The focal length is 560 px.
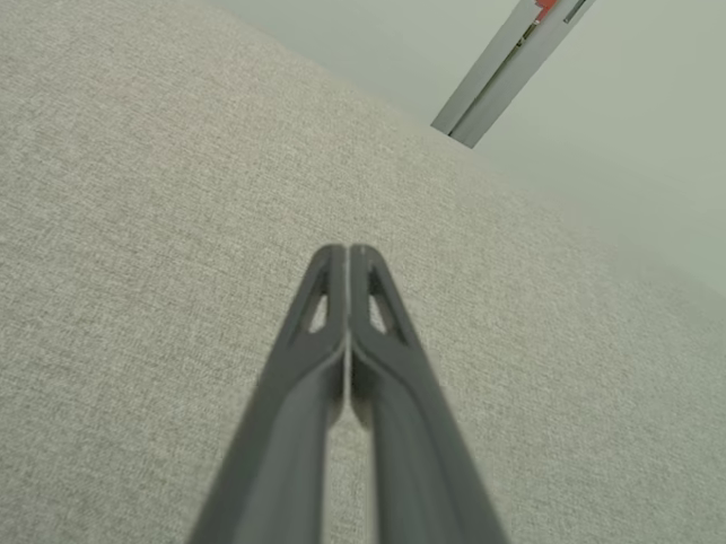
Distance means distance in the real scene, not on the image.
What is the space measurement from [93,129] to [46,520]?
170 mm

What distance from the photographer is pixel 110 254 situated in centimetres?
20.7

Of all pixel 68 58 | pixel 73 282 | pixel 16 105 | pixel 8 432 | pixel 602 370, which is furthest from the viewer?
pixel 602 370

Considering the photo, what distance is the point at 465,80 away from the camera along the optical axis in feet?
2.47

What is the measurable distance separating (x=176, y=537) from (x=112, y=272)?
0.315 feet

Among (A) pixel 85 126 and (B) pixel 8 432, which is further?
(A) pixel 85 126

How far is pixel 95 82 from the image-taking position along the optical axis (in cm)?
26.7

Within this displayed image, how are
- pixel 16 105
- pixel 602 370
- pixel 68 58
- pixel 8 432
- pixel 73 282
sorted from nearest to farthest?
1. pixel 8 432
2. pixel 73 282
3. pixel 16 105
4. pixel 68 58
5. pixel 602 370

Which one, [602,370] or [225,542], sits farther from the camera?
[602,370]

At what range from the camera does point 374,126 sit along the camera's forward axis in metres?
0.40

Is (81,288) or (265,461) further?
(81,288)

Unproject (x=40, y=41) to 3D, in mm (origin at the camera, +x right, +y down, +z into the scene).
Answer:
(-169, -121, 267)

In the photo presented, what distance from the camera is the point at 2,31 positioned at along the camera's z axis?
0.26 meters

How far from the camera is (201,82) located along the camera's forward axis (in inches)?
12.40

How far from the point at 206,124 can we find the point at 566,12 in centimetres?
58.4

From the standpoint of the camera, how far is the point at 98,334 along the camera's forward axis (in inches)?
7.32

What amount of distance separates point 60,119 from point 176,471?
0.549 feet

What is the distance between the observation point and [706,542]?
0.28 metres

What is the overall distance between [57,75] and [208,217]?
0.11 meters

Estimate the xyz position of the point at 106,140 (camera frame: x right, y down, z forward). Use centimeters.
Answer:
(-11.8, -6.1, 24.4)

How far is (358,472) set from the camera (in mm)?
206

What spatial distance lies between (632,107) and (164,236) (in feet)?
2.44

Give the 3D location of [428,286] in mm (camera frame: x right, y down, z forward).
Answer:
(35, 7, 295)
